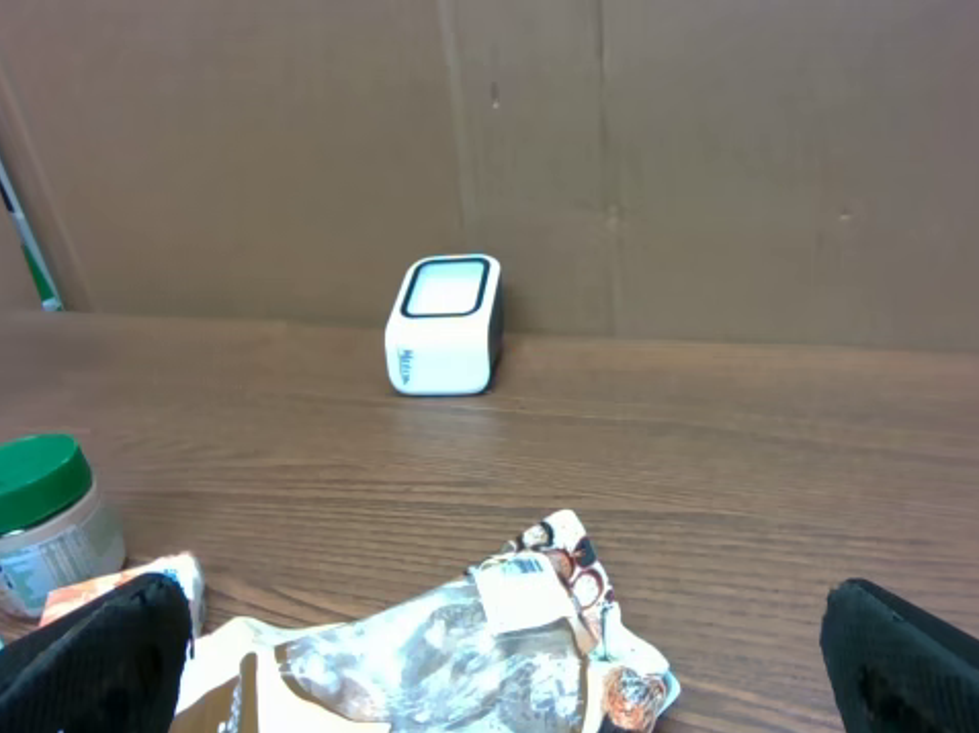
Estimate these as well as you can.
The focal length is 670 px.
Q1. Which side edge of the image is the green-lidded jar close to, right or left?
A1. left

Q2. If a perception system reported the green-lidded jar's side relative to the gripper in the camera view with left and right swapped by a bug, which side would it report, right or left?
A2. right

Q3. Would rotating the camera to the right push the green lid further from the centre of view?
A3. yes

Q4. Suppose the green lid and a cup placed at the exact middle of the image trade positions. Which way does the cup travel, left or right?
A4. left

